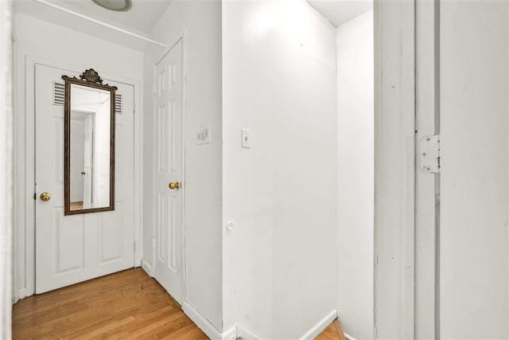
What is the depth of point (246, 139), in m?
1.552
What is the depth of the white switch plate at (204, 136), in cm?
160.0
